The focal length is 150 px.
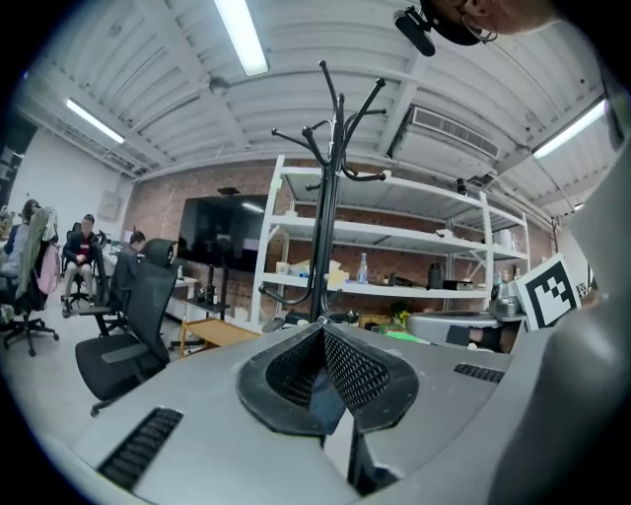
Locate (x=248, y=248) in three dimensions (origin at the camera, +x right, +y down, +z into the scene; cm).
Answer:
(-60.6, -2.9, 123.3)

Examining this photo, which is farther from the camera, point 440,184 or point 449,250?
point 440,184

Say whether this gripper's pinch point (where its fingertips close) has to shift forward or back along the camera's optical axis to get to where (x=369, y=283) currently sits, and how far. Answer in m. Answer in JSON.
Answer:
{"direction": "forward", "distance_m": 1.003}

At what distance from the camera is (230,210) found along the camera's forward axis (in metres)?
1.284

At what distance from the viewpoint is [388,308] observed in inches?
59.07

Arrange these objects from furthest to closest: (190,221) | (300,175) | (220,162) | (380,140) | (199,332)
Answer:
(220,162) → (380,140) → (190,221) → (300,175) → (199,332)

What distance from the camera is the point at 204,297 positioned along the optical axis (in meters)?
1.247

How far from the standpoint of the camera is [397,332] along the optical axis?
989 millimetres

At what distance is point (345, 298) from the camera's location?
1552 mm

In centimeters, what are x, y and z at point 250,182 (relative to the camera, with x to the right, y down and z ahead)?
(-89.6, -91.3, 178.5)

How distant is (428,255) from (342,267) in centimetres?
106.9

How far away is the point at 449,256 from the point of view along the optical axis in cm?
145.0

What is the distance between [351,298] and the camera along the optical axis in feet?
5.075

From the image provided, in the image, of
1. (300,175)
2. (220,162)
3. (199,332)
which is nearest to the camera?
(199,332)

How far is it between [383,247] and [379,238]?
44.9cm

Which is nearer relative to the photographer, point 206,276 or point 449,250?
point 449,250

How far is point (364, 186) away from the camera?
1195 millimetres

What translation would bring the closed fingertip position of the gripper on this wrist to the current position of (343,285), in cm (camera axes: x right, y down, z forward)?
(15.8, 17.1, 84.3)

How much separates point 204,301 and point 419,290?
188.3 centimetres

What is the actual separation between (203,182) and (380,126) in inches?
101.69

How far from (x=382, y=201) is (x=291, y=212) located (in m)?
0.928

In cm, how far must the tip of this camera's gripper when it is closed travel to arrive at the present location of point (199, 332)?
94.0

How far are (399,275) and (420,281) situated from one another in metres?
0.287

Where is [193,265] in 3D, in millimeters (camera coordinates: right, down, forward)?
(-1666, 194, 1651)

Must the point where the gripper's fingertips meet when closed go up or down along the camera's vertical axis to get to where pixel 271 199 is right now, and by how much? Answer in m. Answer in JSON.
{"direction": "up", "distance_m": 0.441}

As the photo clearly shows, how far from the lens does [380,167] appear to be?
1.736 meters

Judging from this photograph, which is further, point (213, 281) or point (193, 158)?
point (193, 158)
